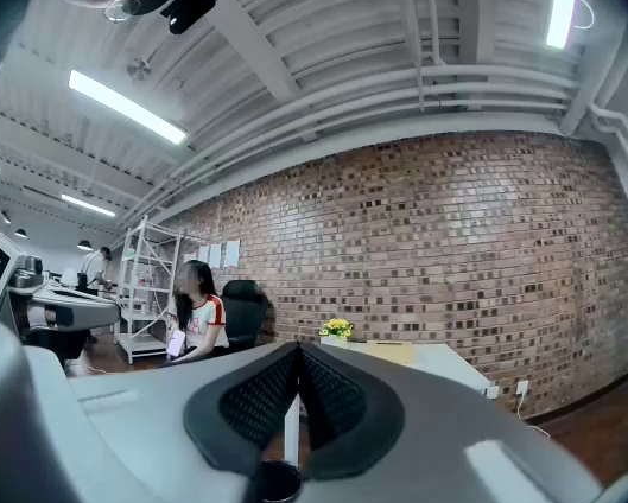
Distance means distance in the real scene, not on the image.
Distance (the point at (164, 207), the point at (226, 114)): 2.42 metres
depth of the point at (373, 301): 1.14 metres
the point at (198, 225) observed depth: 2.12 metres
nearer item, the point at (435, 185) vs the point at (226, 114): The point at (435, 185)
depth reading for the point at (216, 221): 1.97 metres
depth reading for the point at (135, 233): 1.90 metres
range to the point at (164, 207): 2.79 metres
